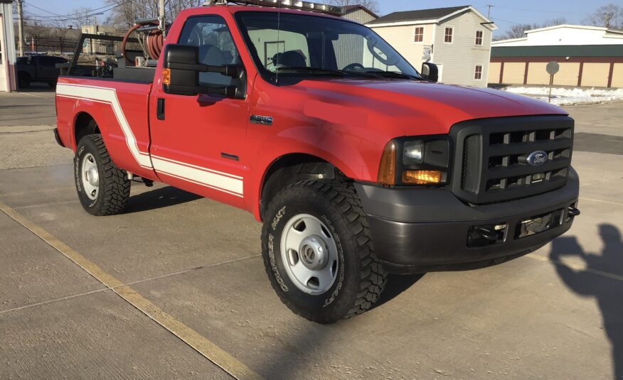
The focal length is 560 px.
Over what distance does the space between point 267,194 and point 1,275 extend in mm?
2122

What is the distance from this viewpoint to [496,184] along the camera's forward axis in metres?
3.36

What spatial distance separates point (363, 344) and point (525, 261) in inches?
89.0

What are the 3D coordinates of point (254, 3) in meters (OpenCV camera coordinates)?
(-0.50, -1.64, 4.92)

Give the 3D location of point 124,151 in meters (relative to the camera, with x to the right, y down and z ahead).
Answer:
(-1.82, -0.37, 5.43)

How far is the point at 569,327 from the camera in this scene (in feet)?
12.0

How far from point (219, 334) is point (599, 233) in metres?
4.33

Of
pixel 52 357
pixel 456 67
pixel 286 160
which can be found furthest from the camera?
pixel 456 67

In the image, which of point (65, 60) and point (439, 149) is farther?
point (65, 60)

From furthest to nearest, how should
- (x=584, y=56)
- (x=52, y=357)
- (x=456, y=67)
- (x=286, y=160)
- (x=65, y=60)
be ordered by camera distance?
(x=584, y=56)
(x=456, y=67)
(x=65, y=60)
(x=286, y=160)
(x=52, y=357)

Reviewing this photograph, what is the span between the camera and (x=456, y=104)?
333 centimetres

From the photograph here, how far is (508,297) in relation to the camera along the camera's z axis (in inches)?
163

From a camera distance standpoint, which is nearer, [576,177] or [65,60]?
[576,177]

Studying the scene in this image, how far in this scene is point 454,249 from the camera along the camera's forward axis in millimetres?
3123

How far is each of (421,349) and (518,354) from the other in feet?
1.85

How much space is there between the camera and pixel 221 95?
4184 mm

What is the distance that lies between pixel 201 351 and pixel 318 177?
1.41 meters

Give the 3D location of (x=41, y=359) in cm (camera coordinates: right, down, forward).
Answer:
(-147, 93, 305)

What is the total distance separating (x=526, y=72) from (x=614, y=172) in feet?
185

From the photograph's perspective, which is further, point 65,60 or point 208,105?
point 65,60

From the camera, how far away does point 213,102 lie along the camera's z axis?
14.1ft

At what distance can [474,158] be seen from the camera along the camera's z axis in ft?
10.5

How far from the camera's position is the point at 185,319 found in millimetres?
3574
